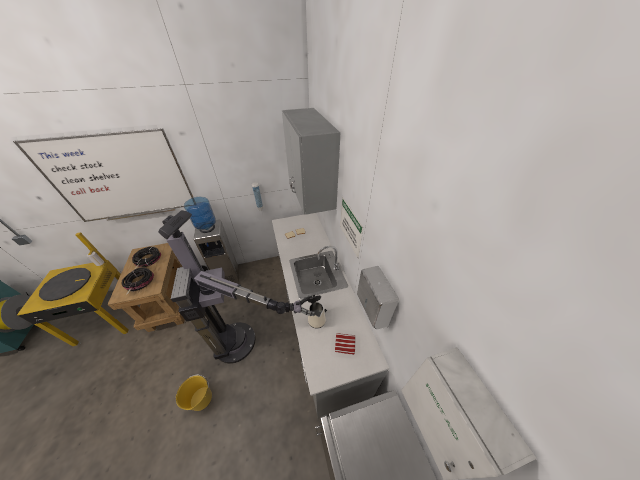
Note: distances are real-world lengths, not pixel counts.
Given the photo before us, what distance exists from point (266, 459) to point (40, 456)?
80.10 inches

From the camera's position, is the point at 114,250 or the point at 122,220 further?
the point at 114,250

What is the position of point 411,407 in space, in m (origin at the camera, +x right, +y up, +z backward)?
(0.469, -0.858, -1.174)

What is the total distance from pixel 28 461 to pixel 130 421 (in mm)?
788

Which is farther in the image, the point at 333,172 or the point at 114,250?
the point at 114,250

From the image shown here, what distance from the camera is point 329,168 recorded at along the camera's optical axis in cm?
195.0

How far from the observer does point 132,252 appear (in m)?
2.930

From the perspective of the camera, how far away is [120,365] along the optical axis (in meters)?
2.612

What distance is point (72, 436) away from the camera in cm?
215.7

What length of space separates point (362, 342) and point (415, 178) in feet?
4.635

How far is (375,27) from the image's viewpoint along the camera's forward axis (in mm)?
1099

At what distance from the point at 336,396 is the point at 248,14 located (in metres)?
3.242

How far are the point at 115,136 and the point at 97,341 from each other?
8.035 ft

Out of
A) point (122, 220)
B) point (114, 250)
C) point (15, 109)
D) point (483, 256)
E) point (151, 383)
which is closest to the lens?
point (483, 256)

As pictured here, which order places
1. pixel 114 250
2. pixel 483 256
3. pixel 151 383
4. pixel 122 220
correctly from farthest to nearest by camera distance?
1. pixel 114 250
2. pixel 122 220
3. pixel 151 383
4. pixel 483 256

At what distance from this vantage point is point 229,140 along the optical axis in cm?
250.3

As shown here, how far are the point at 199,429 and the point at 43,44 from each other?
11.290ft

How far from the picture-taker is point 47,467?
2005mm

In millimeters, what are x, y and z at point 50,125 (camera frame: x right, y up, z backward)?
(-2380, 1011, -2023)

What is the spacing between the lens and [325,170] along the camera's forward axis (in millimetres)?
1952

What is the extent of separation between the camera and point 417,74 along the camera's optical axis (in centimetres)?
89.9

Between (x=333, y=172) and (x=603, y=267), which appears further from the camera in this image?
(x=333, y=172)

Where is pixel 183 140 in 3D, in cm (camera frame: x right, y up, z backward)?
(-141.9, 103.4, -238.1)
